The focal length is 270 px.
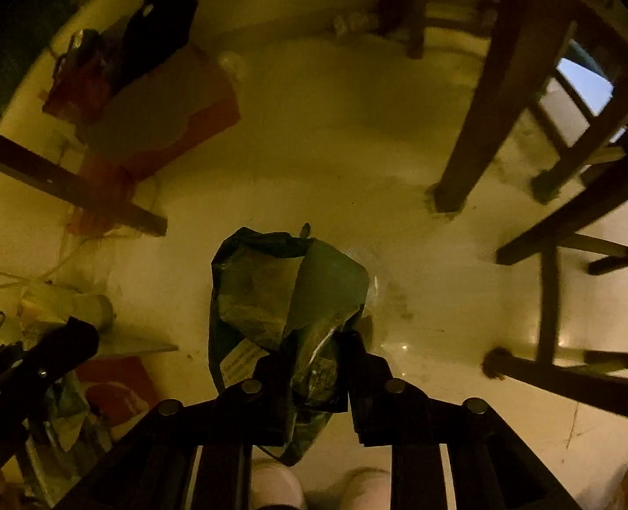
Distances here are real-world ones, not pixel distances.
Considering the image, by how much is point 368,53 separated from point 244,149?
500 mm

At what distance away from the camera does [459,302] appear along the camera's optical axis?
457 mm

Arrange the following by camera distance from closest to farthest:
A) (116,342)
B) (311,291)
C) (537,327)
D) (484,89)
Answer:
(311,291)
(484,89)
(537,327)
(116,342)

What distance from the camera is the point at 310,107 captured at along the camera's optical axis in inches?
24.65

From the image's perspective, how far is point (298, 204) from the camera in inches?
22.22

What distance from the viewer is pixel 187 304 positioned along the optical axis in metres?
0.569

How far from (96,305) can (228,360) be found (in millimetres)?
695

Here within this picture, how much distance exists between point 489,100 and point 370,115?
1.359 feet

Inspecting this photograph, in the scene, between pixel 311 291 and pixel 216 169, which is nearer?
pixel 311 291

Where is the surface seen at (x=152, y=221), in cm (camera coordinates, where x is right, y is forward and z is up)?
(-39.4, 56.8, 8.5)

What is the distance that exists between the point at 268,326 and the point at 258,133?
0.644m

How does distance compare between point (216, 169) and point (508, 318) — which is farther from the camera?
point (216, 169)

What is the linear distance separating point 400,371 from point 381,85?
0.697 m

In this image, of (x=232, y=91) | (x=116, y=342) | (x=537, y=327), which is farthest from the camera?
(x=232, y=91)

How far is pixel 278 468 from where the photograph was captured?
0.423 m

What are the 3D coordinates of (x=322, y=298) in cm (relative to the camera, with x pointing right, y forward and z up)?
(0.3, 9.8, -1.6)

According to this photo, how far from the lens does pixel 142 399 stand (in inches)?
17.69

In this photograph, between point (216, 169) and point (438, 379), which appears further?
point (216, 169)

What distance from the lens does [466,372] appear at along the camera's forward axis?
426 mm

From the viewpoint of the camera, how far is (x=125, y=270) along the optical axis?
0.633 m

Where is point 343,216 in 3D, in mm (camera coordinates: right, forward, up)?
(59, 539, 78)

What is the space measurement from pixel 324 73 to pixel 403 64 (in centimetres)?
23.7

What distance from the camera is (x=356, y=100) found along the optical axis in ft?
1.986
